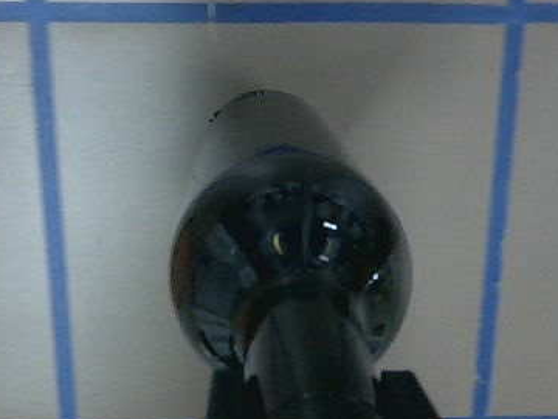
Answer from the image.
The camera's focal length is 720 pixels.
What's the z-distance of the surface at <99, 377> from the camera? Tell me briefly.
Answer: 419 mm, roughly.
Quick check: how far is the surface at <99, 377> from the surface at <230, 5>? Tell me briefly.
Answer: I'd say 224 mm.
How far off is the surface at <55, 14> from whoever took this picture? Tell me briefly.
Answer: Approximately 352 mm.
